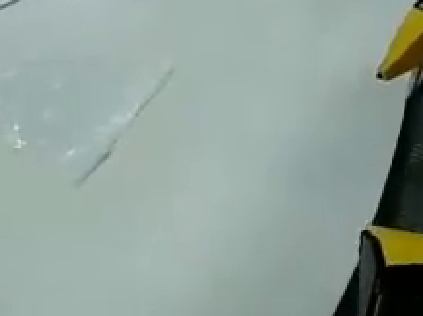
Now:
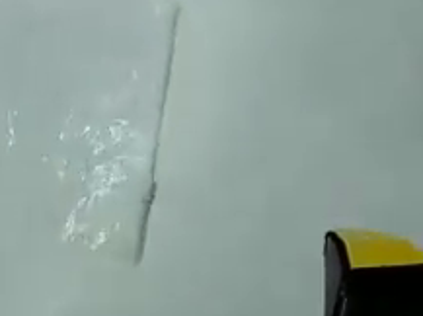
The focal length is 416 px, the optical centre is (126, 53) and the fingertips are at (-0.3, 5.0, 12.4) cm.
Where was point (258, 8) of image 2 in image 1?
[225, 83]
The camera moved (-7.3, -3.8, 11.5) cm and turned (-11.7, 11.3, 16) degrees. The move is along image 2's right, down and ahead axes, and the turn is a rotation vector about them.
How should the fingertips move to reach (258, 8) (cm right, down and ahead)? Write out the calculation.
Match in image 1: (225, 83)
Lens distortion: small
Without the rotation = (225, 83) rotated by (11.7, -11.3, -16) degrees = (135, -18)
Disparity in x = 135 - 258 = -123 px
Pixels from centre = 135 - 126 = 9 px
Depth = (focal length * move right - pixels from centre * move ahead) / disparity = (416 * (-7.3) - 9 * 11.5) / (-123) = (-3036.8 - 103.5) / (-123) = -3140.3 / (-123) = 25.5 cm
Right of the camera ~ 8.4 cm
Down from the camera ~ -2.8 cm
Offset = (right, down, depth) - fingertips = (8.4, -2.8, 25.5) - (-0.3, 5.0, 12.4) = (8.7, -7.8, 13.1) cm
Between the fingers? no
